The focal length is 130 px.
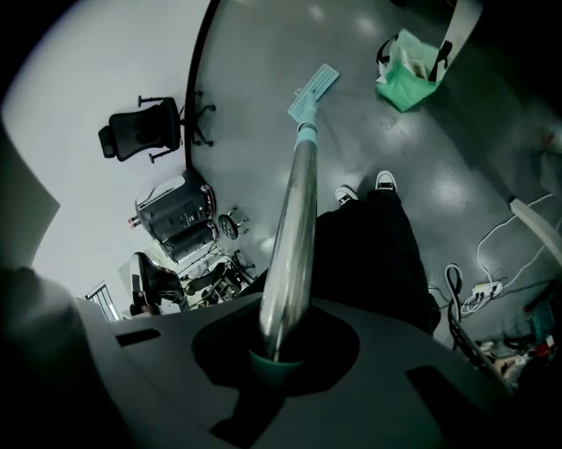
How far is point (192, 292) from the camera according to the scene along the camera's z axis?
1.726 meters

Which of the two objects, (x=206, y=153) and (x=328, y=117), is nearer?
(x=328, y=117)

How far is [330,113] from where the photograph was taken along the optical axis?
51.7cm

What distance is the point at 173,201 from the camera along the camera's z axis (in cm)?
141.8

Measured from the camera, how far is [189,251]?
7.003ft

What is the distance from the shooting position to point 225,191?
1.493 meters

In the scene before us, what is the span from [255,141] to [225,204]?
3.208 feet

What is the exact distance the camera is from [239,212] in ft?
4.928

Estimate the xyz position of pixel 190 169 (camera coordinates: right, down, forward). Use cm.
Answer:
(-141.0, -86.0, 175.8)

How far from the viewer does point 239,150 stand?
3.393 feet

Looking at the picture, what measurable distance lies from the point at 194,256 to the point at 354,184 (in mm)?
2728

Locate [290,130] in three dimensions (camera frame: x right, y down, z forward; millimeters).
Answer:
(54, -559, 694)

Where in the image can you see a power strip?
[478,286]

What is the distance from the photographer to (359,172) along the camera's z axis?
575 millimetres

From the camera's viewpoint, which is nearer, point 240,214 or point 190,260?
point 240,214

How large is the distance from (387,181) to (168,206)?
2074 millimetres

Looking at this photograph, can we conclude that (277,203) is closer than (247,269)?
Yes

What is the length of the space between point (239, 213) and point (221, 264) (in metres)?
1.092
